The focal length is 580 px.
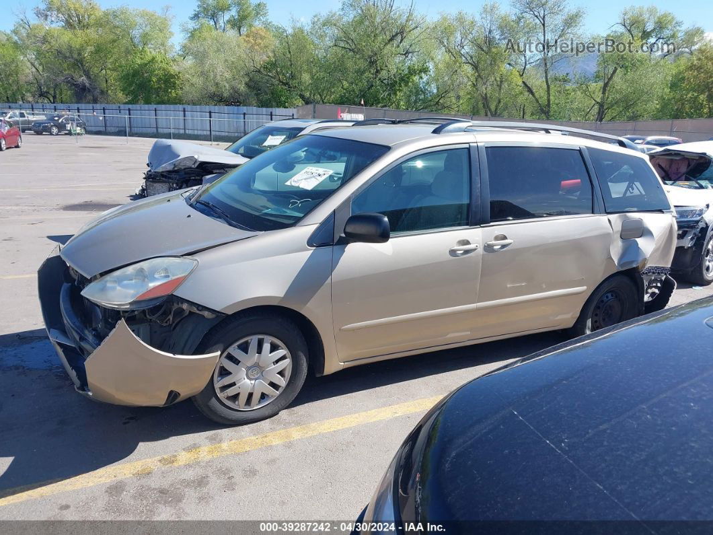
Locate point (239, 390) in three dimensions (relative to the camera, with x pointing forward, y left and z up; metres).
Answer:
(3.47, 0.70, -0.73)

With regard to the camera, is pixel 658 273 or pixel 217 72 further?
pixel 217 72

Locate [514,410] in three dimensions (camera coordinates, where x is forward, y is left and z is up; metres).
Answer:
(2.03, -0.55, -0.50)

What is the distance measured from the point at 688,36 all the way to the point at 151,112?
154 ft

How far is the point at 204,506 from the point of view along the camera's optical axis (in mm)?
2863

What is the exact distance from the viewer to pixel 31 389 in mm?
3908

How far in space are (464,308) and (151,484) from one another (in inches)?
89.4

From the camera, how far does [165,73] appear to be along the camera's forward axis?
64250mm

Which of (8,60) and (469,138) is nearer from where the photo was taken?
(469,138)

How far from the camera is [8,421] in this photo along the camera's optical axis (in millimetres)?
3504

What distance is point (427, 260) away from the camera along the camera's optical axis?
3.84 meters

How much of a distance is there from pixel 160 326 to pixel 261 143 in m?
7.02

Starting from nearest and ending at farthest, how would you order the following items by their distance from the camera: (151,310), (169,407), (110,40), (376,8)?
1. (151,310)
2. (169,407)
3. (376,8)
4. (110,40)

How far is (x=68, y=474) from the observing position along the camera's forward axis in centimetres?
306

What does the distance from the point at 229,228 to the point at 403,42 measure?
45.4 meters

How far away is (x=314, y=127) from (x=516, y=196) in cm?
517

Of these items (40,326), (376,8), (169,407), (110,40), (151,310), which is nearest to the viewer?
(151,310)

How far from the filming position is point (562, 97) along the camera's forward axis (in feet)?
164

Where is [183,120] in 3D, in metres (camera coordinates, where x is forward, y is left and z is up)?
(42.19, 12.48, 10.61)

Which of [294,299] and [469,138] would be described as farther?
[469,138]

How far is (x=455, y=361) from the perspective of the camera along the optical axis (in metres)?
4.69

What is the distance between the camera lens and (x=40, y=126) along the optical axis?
37.6 metres

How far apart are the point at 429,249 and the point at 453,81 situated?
152 feet
